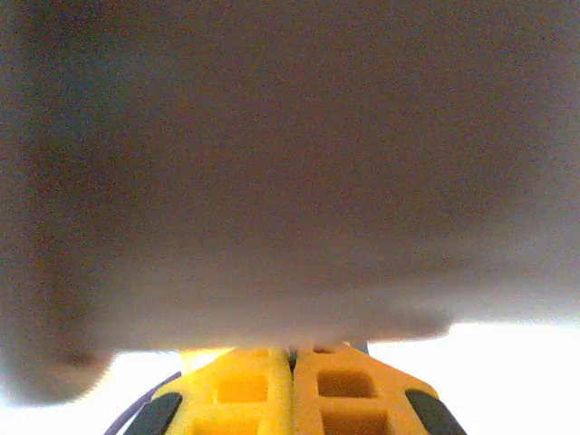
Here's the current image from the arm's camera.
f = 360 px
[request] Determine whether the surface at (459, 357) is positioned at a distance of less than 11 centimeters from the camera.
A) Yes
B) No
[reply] B) No
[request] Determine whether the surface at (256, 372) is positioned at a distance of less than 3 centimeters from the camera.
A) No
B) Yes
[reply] A) No
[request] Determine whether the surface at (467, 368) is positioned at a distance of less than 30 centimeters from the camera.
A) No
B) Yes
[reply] B) Yes
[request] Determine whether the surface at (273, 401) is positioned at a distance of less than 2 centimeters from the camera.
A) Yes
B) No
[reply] B) No
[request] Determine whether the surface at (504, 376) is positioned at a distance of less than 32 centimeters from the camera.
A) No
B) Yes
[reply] B) Yes
